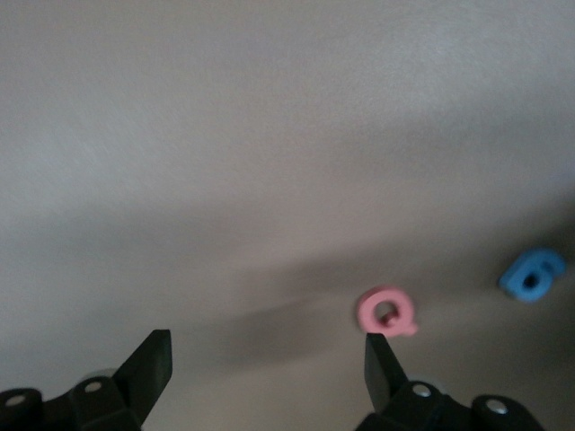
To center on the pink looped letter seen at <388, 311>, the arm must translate right.
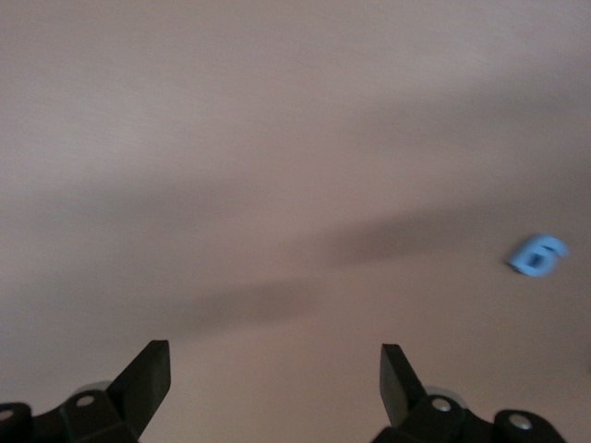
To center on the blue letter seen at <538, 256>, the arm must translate right.
